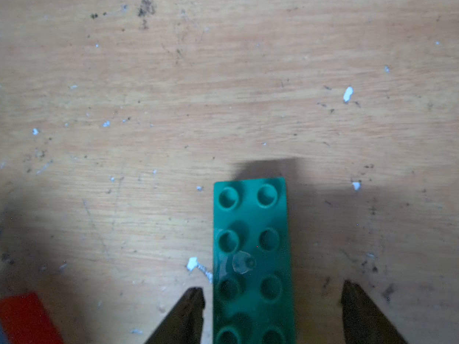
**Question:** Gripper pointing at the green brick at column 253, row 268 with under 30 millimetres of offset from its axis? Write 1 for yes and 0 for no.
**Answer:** 1

